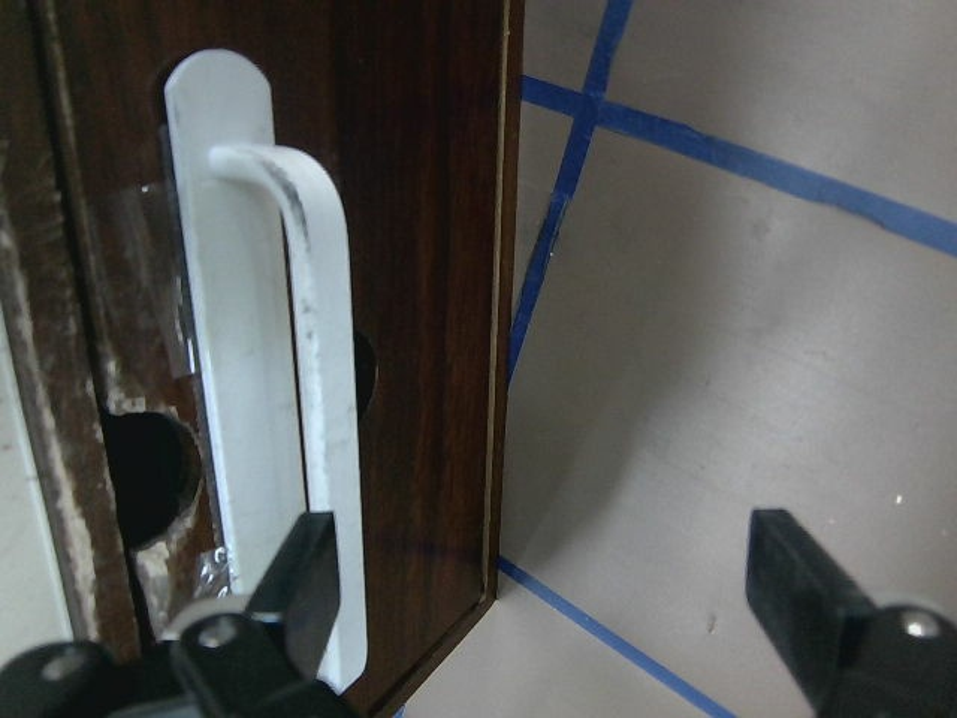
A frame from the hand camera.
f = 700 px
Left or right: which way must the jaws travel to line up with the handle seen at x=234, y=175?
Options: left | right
left
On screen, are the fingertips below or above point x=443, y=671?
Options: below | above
above
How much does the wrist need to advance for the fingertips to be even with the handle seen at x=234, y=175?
0.8 inches.
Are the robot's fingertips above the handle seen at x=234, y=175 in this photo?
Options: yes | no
no
